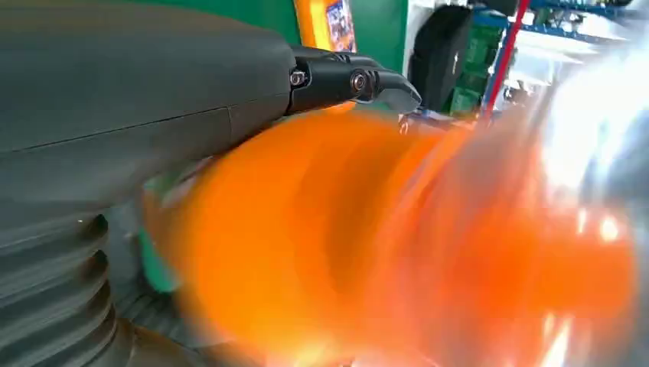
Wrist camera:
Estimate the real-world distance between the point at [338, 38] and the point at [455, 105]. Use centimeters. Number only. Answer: 251.3
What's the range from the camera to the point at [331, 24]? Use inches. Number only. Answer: 16.4
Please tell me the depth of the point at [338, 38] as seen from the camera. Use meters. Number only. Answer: 0.435
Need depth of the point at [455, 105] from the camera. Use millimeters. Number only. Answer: 2686
